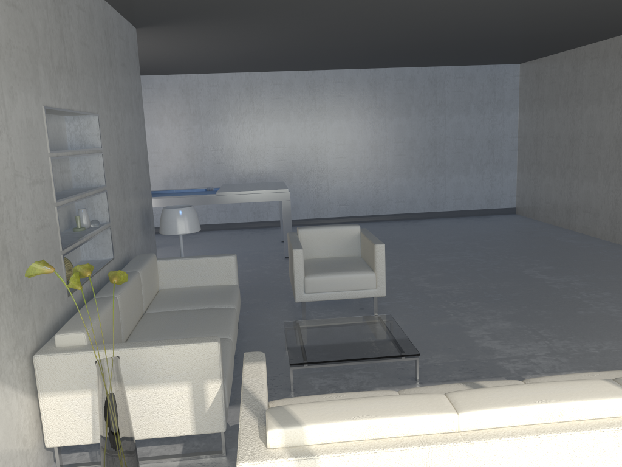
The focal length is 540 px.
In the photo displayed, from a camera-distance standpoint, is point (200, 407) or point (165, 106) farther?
point (165, 106)

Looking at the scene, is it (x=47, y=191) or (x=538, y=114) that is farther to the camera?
(x=538, y=114)

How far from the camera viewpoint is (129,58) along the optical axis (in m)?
4.58

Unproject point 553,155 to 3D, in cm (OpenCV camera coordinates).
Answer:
(362, -117, 805)

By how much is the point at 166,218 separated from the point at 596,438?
3.61m

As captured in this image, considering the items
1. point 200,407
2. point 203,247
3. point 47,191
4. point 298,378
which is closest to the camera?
point 200,407

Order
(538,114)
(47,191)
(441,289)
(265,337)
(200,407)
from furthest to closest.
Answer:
1. (538,114)
2. (441,289)
3. (265,337)
4. (47,191)
5. (200,407)

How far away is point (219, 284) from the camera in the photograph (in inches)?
164

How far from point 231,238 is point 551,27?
499 centimetres

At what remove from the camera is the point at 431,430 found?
5.25 feet

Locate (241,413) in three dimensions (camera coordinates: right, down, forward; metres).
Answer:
(-0.23, 0.59, 1.77)

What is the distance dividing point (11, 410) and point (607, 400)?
2.18 metres

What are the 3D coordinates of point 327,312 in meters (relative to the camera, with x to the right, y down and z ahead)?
(0.14, 0.67, 4.55)

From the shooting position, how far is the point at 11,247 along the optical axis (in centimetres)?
225

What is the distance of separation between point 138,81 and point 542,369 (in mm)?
4044

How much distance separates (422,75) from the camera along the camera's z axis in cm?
877

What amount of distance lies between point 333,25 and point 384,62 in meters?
3.10

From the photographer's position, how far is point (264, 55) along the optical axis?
6.85 meters

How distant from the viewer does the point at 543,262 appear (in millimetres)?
5940

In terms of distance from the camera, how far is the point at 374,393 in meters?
2.32

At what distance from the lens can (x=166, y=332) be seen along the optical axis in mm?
3153

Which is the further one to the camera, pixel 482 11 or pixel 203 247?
pixel 203 247

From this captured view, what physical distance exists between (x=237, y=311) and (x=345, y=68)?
19.2 ft
